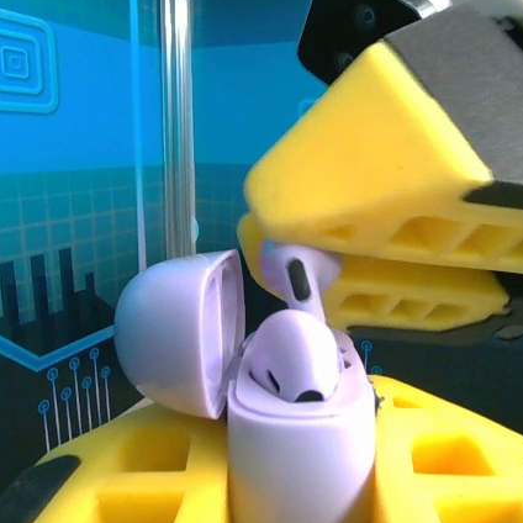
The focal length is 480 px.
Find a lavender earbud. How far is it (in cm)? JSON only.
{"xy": [297, 278], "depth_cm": 8.4}
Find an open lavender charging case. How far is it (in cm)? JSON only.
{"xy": [301, 440], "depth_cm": 5.6}
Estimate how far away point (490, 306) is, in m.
0.11
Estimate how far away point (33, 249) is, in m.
0.62
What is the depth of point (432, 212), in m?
0.08
